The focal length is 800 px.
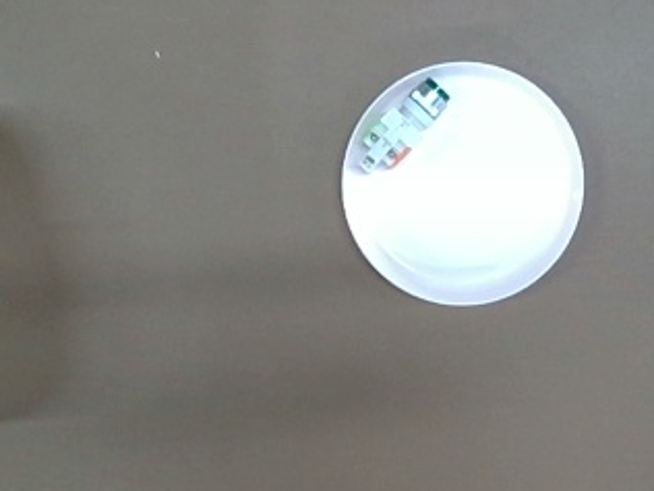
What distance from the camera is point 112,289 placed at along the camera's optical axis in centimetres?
67.7

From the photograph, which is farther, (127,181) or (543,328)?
(127,181)

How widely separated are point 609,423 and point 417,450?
0.160 m

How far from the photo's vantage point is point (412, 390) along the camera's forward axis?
647 millimetres

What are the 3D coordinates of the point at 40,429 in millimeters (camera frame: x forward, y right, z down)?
(701, -239, 156)

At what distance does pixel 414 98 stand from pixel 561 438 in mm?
297

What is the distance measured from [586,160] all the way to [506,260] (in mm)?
99

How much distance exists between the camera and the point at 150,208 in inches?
26.17

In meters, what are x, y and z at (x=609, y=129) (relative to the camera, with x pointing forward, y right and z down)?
(0.601, 0.217, -0.090)

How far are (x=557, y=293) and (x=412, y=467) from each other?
18.8cm

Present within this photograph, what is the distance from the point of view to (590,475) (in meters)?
0.631

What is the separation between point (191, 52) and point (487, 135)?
23.7 cm

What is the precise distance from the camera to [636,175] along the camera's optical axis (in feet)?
1.971

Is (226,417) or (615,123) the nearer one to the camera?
(615,123)

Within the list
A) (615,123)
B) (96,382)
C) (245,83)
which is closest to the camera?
(615,123)

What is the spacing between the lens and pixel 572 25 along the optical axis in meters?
0.597

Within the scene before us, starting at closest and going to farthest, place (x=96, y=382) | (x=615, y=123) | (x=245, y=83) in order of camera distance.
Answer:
(x=615, y=123)
(x=245, y=83)
(x=96, y=382)

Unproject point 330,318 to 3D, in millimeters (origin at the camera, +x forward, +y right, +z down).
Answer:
(651, 4, 59)

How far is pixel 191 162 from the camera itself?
2.150 feet

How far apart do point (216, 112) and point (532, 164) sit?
0.250 meters

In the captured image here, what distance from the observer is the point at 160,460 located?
2.256ft

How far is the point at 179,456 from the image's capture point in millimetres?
685

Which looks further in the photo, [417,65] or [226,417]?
[226,417]
